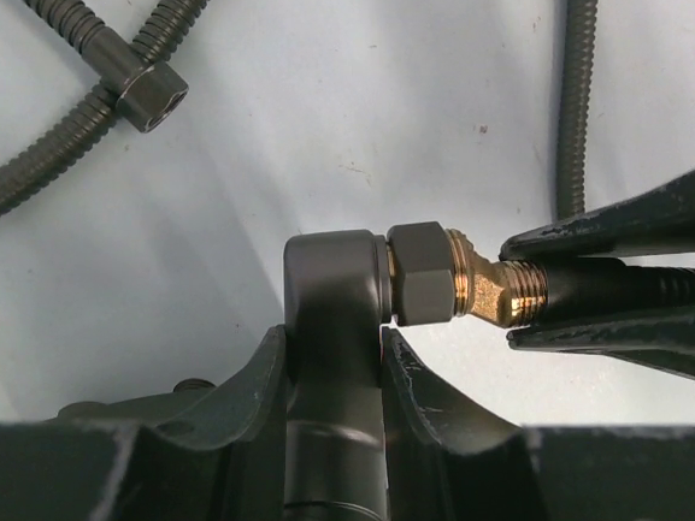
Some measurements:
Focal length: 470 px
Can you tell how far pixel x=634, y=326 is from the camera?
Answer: The depth is 0.117 meters.
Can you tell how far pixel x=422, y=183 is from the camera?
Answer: The depth is 0.228 meters.
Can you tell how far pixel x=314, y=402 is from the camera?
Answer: The depth is 0.126 meters.
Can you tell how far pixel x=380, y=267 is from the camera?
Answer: The depth is 0.124 meters.
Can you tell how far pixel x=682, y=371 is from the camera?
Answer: The depth is 0.137 meters.
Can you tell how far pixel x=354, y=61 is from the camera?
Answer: The depth is 0.209 meters.
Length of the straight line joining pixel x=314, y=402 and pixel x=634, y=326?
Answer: approx 0.084 meters
